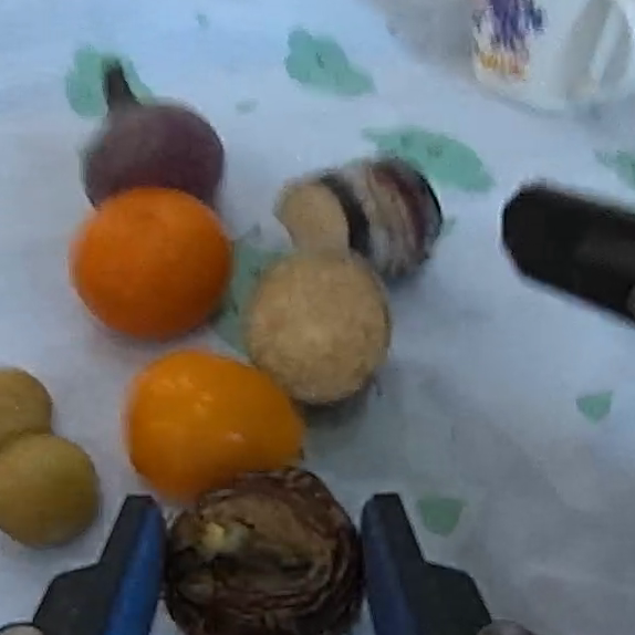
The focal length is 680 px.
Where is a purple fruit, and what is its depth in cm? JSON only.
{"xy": [148, 143], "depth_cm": 21.0}
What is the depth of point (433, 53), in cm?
37.5
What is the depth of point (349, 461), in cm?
16.7
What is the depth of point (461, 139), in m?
0.297
